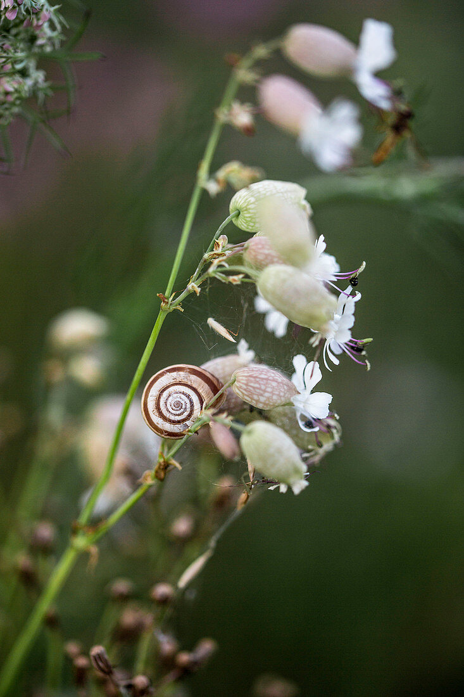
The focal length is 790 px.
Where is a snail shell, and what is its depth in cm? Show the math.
Location: (178, 398)
Edges: (145, 422), (211, 374)
Size in the image = √((211 − 145)² + (422 − 374)²) = 82 px
True size ≈ 1.6 cm
Depth = focal length × true size / size in the image = 790 × 1.6 / 82 = 15.4 cm
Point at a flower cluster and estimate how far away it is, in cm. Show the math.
Location: (283, 300)
Edges: (283, 182), (283, 490)
Size in the image = 490 − 182 = 308 px
True size ≈ 6.1 cm
Depth = focal length × true size / size in the image = 790 × 6.1 / 308 = 15.6 cm
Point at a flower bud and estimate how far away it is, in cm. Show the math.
Location: (261, 193)
Edges: (230, 211), (305, 189)
Size in the image = √((305 − 230)² + (211 − 189)²) = 78 px
True size ≈ 1.6 cm
Depth = focal length × true size / size in the image = 790 × 1.6 / 78 = 16.2 cm
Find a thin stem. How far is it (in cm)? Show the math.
Location: (121, 421)
Edges: (83, 523), (163, 310)
Size in the image = √((163 − 83)² + (523 − 310)²) = 228 px
True size ≈ 4.8 cm
Depth = focal length × true size / size in the image = 790 × 4.8 / 228 = 16.6 cm
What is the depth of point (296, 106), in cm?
24.3
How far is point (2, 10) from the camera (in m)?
0.16
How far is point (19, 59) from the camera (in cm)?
17.1
